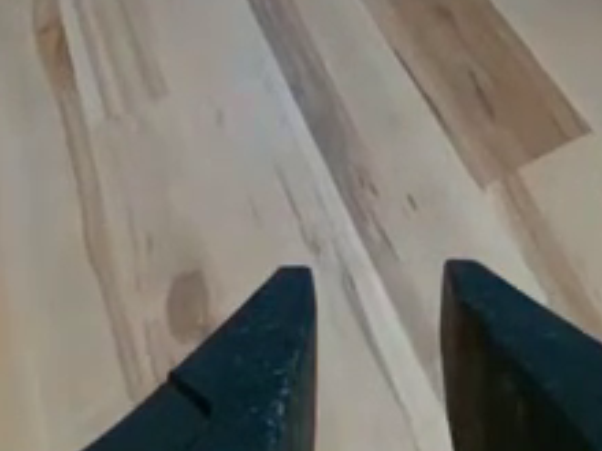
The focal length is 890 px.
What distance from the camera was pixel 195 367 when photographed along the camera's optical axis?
0.078 metres

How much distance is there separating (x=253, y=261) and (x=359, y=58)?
0.318 feet

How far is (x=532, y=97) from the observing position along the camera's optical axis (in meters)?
0.320

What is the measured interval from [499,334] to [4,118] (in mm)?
366

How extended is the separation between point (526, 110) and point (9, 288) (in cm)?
21.0

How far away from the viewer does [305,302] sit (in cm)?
9.5

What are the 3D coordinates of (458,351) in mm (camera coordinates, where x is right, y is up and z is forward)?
(16, -13, 95)

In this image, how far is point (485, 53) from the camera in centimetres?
33.8

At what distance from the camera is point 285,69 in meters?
0.368

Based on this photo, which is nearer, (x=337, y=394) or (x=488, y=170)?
(x=337, y=394)

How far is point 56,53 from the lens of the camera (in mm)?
425

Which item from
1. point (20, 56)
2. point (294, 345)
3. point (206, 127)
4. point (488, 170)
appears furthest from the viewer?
point (20, 56)

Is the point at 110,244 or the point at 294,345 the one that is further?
the point at 110,244

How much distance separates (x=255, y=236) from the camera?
1.074 feet

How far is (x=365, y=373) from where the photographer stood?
0.934ft

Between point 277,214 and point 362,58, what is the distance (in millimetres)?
77

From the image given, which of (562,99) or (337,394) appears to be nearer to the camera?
(337,394)

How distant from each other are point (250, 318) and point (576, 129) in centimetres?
24.3

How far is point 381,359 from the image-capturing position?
286mm

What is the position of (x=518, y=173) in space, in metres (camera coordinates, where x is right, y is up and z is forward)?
(0.075, 0.018, 0.305)

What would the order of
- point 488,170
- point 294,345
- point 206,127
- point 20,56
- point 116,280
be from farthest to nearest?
point 20,56
point 206,127
point 116,280
point 488,170
point 294,345

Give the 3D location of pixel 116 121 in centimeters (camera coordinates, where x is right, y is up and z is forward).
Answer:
(-8.0, 4.6, 38.4)

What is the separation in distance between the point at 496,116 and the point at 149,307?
14.4 cm
